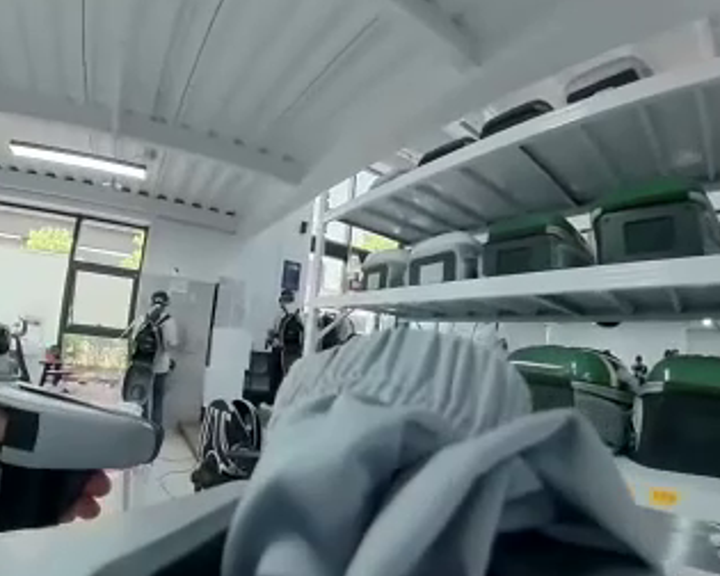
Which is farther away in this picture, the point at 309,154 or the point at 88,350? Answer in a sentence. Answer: The point at 88,350 is further.
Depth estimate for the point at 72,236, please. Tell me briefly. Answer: Close to 3.45 m.
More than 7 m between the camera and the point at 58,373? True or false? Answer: False
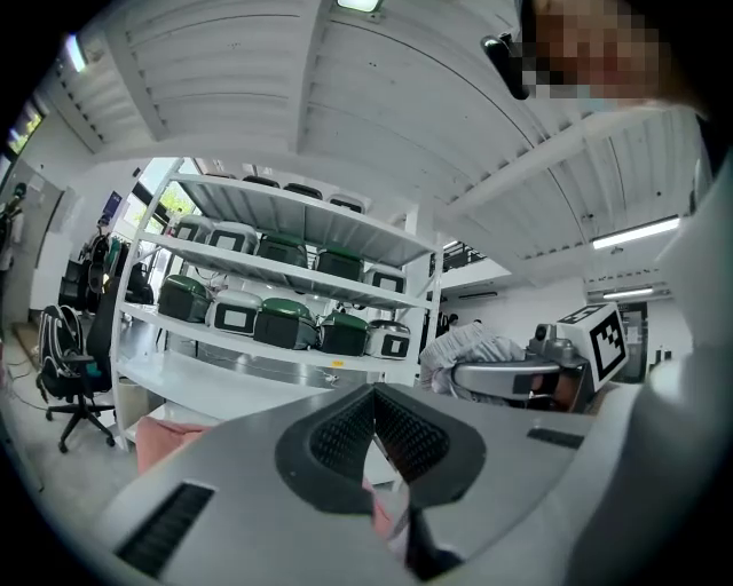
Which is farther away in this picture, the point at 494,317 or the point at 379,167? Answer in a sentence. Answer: The point at 494,317 is further.
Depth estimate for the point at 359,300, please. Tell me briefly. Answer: Close to 1.50 m.
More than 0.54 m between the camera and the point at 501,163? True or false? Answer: True
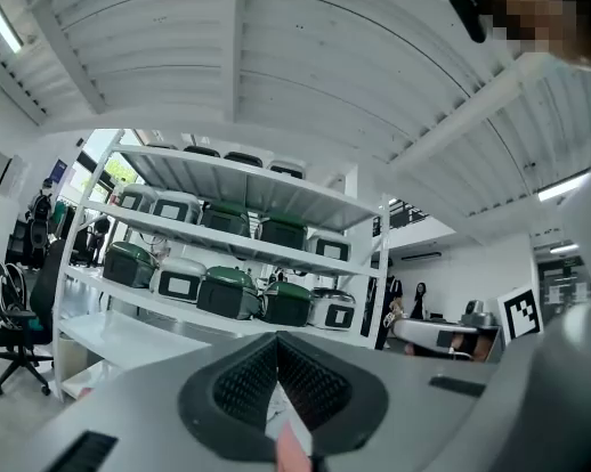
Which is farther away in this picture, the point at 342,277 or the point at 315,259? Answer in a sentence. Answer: The point at 342,277 is further.
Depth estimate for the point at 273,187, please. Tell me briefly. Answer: Close to 1.10 m.
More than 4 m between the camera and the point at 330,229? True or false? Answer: False
